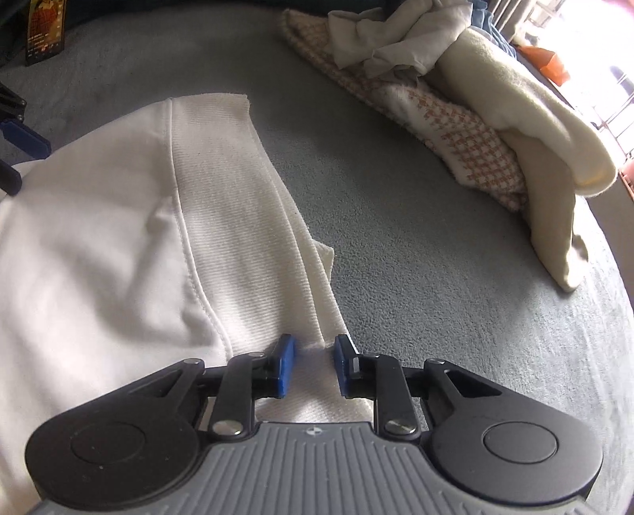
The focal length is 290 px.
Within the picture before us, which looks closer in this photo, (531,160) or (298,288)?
(298,288)

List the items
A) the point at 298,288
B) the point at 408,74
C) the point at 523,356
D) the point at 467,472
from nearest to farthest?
1. the point at 467,472
2. the point at 298,288
3. the point at 523,356
4. the point at 408,74

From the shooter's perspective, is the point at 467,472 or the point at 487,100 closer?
the point at 467,472

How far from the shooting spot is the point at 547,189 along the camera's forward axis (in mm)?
244

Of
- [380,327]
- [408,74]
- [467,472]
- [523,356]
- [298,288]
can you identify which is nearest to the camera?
[467,472]

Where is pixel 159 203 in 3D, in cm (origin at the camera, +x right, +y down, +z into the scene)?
(-8.2, -3.6, 13.8)

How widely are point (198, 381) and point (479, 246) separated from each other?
0.253m

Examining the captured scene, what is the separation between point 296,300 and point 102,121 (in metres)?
0.225

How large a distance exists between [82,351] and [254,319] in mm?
85

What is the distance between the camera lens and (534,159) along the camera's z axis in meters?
0.240

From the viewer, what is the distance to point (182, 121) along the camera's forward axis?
0.147m

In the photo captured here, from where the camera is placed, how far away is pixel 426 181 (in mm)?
254

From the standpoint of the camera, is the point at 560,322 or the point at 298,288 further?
the point at 560,322

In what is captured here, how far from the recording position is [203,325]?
0.122 meters

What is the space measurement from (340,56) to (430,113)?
0.124 m

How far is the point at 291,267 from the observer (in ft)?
0.465

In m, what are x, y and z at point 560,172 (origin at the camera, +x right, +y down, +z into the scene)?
(0.274, -0.111, 0.231)

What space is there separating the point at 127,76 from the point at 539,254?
0.490 meters

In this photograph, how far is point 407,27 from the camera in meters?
0.238

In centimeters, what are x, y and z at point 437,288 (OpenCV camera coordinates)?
(9.0, 1.2, 20.4)

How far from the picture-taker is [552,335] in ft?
0.776

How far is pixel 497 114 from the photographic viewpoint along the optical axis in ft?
0.727

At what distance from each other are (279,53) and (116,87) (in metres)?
0.192
